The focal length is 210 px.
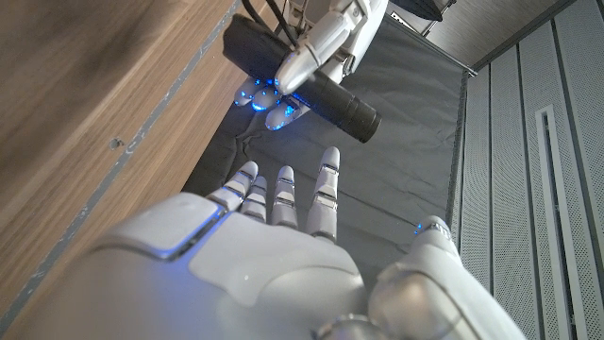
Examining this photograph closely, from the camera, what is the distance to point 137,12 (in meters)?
0.197

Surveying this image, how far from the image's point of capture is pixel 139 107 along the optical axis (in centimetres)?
25.1

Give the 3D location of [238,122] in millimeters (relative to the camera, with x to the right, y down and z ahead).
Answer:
(-193, -145, 598)

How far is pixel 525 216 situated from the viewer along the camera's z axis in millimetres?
1253

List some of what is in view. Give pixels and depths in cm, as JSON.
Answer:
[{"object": "flashlight", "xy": [311, 80], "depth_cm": 16.4}]

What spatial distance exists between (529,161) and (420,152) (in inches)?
44.24

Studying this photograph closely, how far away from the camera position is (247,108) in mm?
617

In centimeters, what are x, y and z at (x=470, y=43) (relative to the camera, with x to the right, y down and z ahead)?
(145.2, -108.8, 185.0)

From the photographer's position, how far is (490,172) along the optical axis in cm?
149.2

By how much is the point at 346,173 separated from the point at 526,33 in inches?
85.45

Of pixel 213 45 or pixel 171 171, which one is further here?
pixel 171 171

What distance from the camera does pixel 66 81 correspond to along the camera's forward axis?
164 mm

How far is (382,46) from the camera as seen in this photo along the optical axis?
87.9cm

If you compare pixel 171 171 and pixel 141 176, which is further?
pixel 171 171

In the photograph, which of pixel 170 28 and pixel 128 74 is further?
pixel 170 28

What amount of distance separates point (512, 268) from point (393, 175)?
110.3 centimetres

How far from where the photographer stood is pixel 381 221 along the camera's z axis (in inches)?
26.87

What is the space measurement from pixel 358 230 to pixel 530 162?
1.465 meters
